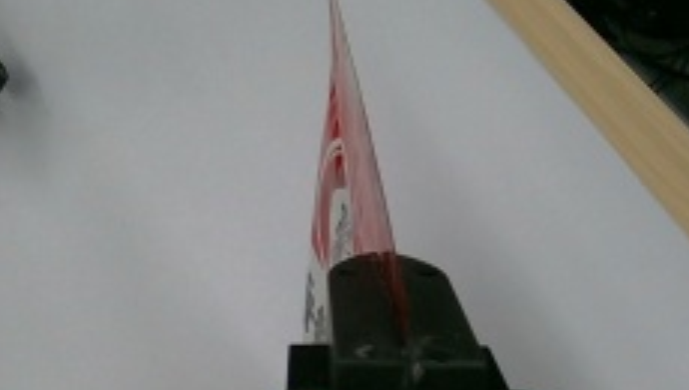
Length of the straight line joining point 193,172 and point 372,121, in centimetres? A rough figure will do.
about 13 cm
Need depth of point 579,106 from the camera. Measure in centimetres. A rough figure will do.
about 52 cm
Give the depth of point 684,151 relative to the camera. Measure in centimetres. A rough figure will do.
about 51 cm
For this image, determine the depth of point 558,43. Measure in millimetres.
about 561 mm
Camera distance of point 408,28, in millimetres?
about 531 mm
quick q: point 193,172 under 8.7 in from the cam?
no
